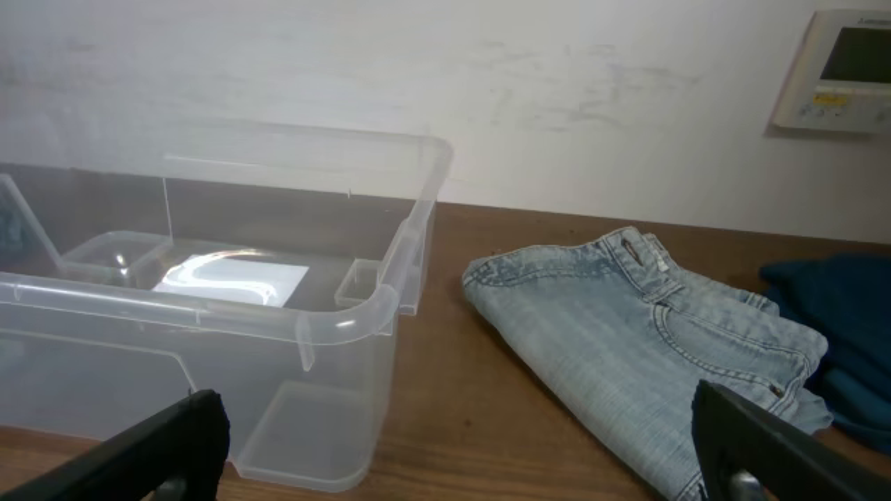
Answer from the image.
* **remaining stroke from the fingertips to the container @ <215, 252> (cm):** 35.5
* **fingertip-to-jeans @ <620, 324> distance (cm):** 29.6
* **the container @ <215, 252> side relative to gripper (left/right):** left
